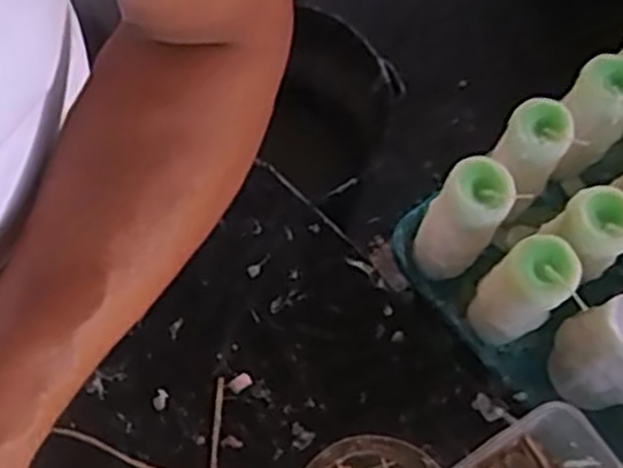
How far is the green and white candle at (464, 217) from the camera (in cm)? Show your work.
Edge pixels: (501, 163), (425, 277)
True size ≈ 10.8 cm
Size in the image = √((501 - 425)² + (277 - 163)²) = 137 px
Focal length ≈ 800 px
Distance from the camera = focal length · true size / size in the image = 800 · 10.8 / 137 = 63.1 cm
